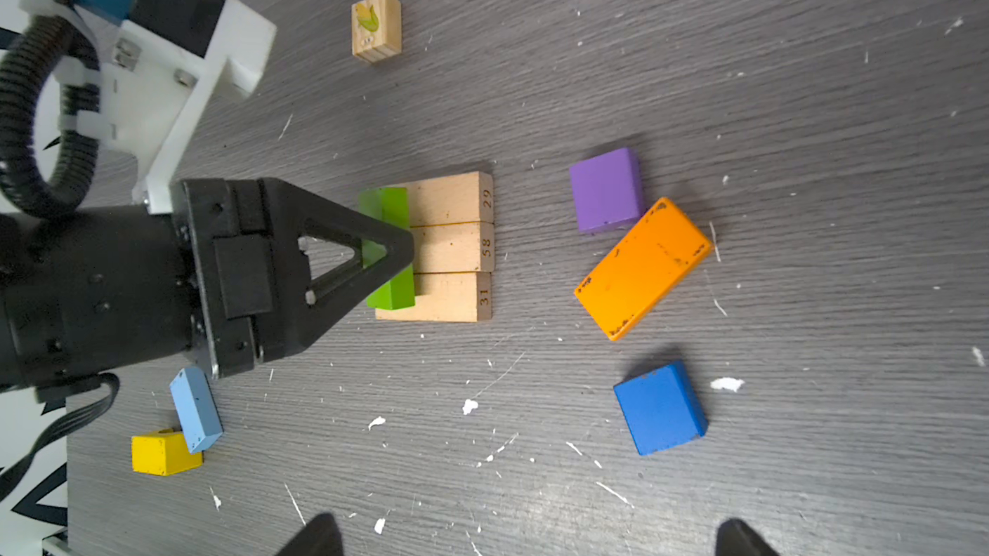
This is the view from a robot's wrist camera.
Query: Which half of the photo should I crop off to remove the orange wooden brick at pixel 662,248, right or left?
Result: Right.
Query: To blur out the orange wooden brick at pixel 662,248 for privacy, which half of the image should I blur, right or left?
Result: Right.
